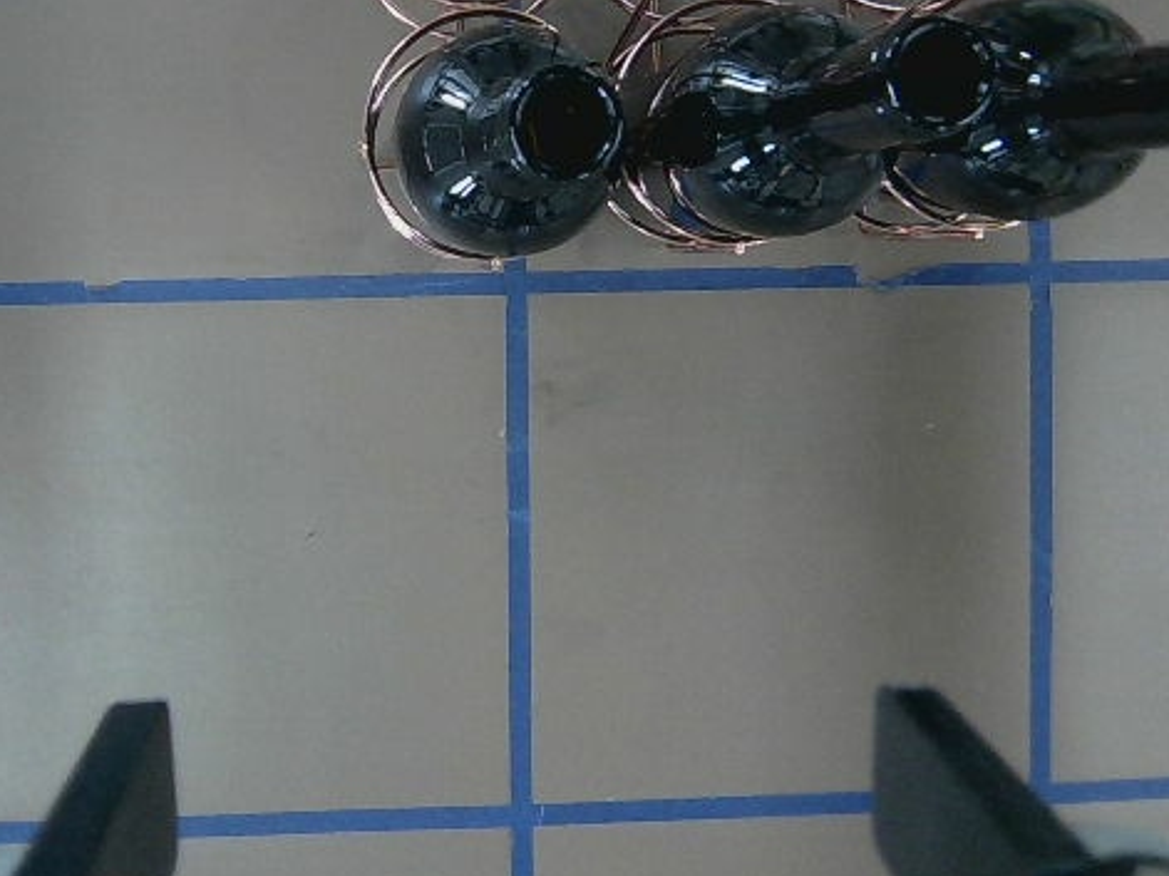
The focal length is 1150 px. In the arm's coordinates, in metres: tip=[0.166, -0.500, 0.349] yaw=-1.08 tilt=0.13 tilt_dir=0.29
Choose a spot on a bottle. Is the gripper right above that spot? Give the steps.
Bottle: at (1088, 98)
Going straight down, the gripper lands at: (440, 452)
Error right in the image ≈ 0.173 m
Error up in the image ≈ 0.115 m
Image right, in the arm's axes = (cos(yaw), sin(yaw)) = (cos(-1.08), sin(-1.08)) = (0.471, -0.882)
Image up, in the arm's axes = (-sin(yaw), cos(yaw)) = (0.882, 0.471)
Move = error right × image right + error up × image up = 0.173 × (0.471, -0.882) + 0.115 × (0.882, 0.471) = (0.183, -0.098) m
Goal = tip + move = (0.166, -0.500) + (0.183, -0.098) = (0.349, -0.598) m
Length of the move = √(0.183² + (-0.098)²) = 0.208 m
Lined up (within 0.02 m)? 0.208 ≥ 0.02, so no
